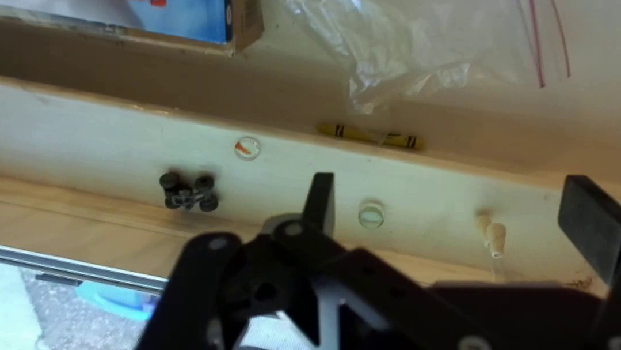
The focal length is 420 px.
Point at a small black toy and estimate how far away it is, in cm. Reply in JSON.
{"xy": [190, 191], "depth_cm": 29.8}
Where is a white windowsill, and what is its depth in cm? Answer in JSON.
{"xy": [99, 137], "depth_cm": 29.7}
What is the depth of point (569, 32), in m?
0.30
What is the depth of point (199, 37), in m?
0.26
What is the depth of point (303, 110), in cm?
35.5
